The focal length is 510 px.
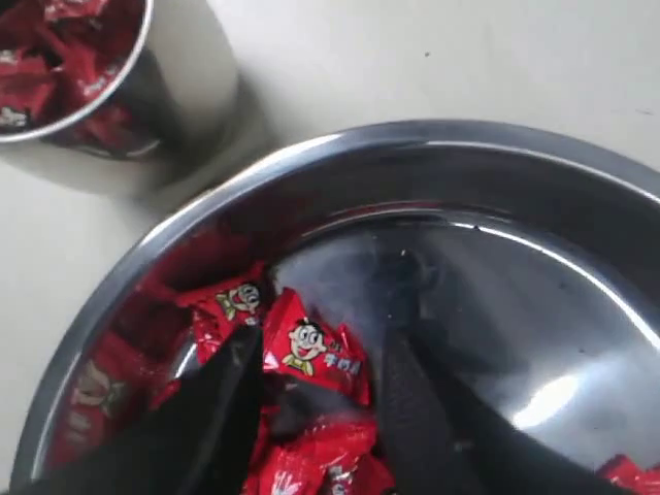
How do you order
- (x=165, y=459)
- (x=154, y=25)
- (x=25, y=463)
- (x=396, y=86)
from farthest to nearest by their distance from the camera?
(x=396, y=86) → (x=25, y=463) → (x=154, y=25) → (x=165, y=459)

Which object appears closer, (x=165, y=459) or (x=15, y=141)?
(x=165, y=459)

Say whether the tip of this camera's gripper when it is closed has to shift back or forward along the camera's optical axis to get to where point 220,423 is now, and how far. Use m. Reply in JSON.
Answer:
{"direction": "back", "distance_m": 0.045}

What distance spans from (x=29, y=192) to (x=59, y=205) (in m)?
0.013

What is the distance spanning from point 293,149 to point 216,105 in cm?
3.2

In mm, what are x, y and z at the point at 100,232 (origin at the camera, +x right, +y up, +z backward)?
(-84, -3, -188)

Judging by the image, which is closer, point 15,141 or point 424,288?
point 15,141

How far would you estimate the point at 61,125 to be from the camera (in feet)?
0.373

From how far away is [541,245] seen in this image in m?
0.165

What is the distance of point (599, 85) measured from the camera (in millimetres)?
173

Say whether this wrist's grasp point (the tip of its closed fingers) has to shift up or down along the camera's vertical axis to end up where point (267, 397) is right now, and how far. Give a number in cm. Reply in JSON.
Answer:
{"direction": "down", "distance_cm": 2.4}

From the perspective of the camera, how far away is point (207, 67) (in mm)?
147

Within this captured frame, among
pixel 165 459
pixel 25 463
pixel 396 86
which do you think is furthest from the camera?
pixel 396 86

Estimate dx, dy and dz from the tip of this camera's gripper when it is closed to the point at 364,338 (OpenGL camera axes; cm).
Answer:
(1.3, -0.6, -5.0)

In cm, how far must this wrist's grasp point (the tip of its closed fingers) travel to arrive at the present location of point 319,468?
5.5

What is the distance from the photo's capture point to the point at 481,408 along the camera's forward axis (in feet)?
0.272

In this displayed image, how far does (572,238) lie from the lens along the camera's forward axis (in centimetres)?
16.0

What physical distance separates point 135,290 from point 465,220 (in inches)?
4.17

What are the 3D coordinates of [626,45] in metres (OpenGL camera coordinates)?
(0.101, 0.061, -0.174)

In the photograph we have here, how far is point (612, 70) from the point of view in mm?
173

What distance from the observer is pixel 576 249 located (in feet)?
0.529

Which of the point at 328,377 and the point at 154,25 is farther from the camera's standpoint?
the point at 328,377

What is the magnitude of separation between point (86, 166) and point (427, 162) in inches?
3.69

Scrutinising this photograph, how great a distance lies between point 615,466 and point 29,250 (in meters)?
0.211

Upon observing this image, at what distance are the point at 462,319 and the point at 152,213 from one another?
4.55 inches

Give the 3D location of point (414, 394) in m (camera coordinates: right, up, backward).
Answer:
(0.015, -0.029, -0.087)

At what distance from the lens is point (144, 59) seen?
0.116 m
